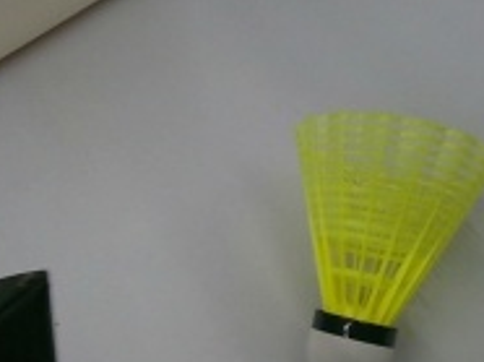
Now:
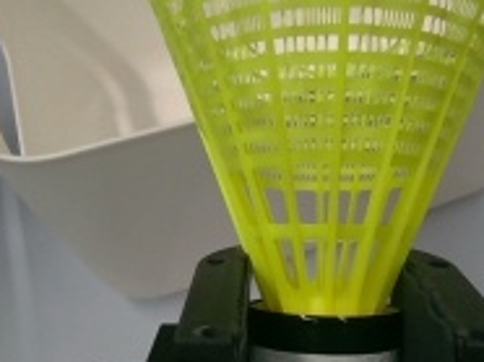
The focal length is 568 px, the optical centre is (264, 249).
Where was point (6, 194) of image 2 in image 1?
out of view
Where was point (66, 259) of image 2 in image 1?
out of view
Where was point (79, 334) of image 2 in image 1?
out of view
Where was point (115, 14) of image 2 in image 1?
out of view
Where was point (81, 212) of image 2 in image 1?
out of view
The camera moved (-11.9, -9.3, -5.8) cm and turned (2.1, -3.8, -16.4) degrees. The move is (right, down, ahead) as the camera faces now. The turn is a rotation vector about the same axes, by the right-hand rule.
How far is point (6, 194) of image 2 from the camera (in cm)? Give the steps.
In image 1: out of view, so can't triangulate
Estimated depth ≈ 35.3 cm
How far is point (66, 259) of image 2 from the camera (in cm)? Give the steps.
In image 1: out of view, so can't triangulate
Estimated depth ≈ 33.1 cm
